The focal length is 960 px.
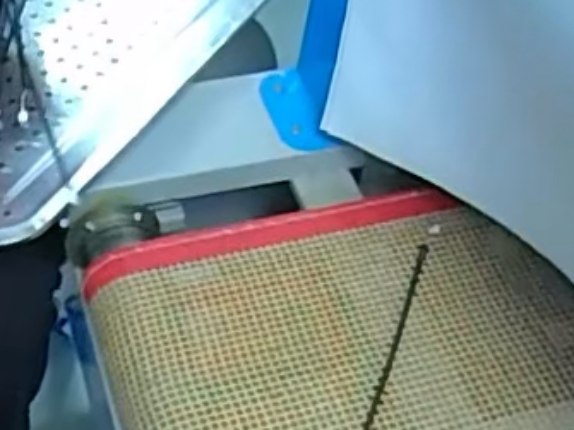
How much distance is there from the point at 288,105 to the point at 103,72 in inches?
5.46

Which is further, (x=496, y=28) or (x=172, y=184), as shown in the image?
(x=172, y=184)

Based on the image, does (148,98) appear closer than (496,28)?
No

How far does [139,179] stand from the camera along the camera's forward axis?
2.066 feet

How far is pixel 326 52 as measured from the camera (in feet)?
2.278

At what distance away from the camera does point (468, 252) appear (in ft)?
2.079

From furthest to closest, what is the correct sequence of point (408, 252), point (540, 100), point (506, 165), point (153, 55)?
point (153, 55) → point (408, 252) → point (506, 165) → point (540, 100)

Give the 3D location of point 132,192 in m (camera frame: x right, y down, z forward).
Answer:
(-0.103, -0.015, 0.630)

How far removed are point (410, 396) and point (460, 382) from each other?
0.034 metres

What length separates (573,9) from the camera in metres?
0.444

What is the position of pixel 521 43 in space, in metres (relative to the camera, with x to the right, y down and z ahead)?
(0.119, -0.088, 0.509)

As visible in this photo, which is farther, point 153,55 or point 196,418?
point 153,55

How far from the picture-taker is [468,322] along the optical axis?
60.3 cm

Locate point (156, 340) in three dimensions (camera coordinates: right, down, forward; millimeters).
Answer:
(-77, 74, 562)

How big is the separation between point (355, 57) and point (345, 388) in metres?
0.204

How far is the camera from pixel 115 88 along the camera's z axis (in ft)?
2.245

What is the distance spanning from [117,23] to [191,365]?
310 mm

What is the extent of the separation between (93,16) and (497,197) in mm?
347

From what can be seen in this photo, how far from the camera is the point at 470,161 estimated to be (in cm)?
59.2

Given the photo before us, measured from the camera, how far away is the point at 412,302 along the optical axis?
0.608 m

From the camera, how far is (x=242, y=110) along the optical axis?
2.219ft

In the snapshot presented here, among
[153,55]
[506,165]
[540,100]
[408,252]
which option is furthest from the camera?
[153,55]

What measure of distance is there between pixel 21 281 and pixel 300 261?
19.2 cm
